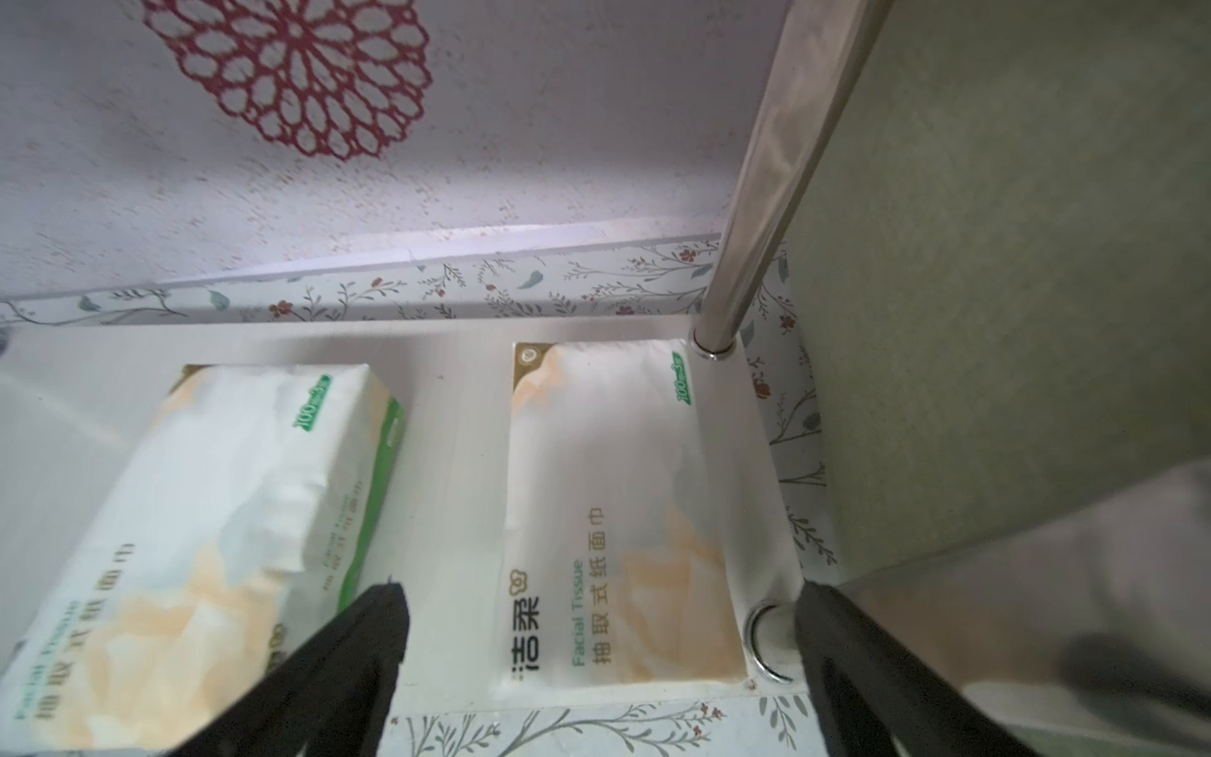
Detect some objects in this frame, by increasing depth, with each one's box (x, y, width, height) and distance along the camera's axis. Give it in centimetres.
white facial tissue pack: [497, 340, 249, 351], 15.2 cm
white facial tissue pack: [0, 365, 403, 387], 15.6 cm

